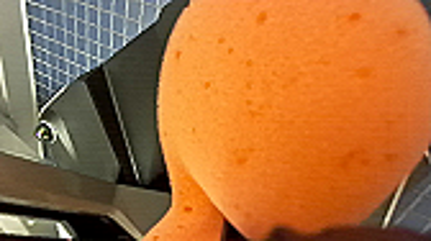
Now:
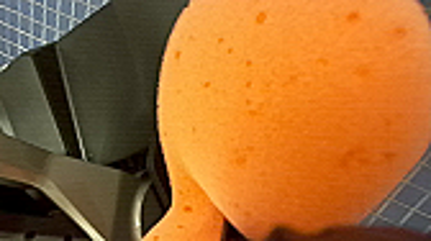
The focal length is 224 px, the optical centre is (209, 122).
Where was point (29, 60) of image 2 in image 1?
[83, 85]
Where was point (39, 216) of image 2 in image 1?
[114, 239]
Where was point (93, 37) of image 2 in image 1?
[137, 59]
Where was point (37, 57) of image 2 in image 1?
[89, 82]
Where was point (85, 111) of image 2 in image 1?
[134, 128]
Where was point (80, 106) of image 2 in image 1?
[129, 123]
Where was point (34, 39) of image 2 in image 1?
[78, 53]
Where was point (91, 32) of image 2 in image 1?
[134, 55]
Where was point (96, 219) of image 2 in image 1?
out of view
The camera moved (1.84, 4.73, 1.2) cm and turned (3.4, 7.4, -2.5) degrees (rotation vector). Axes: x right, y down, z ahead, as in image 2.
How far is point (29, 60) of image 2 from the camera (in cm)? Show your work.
In image 1: (83, 85)
Lens distortion: small
Corrected for the turn = (83, 85) rotated by (-3.4, -7.4, 2.5) degrees = (45, 89)
Shift in y = 89 - 60 = 29 px
Pixels from centre = 89 - 122 = -33 px
Depth = (focal length * move down - pixels from centre * move ahead) / shift = (224 * 4.73 - (-33) * 1.2) / 29 = (1059.52 - (-39.6)) / 29 = 1099.12 / 29 = 37.9 cm
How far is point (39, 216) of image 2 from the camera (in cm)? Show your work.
In image 1: (114, 239)
Lens distortion: small
Corrected for the turn = (114, 239) rotated by (-3.4, -7.4, 2.5) degrees = (67, 260)
Shift in y = 260 - 216 = 44 px
Pixels from centre = 260 - 122 = 138 px
Depth = (focal length * move down - pixels from centre * move ahead) / shift = (224 * 4.73 - 138 * 1.2) / 44 = (1059.52 - 165.6) / 44 = 893.92 / 44 = 20.3 cm
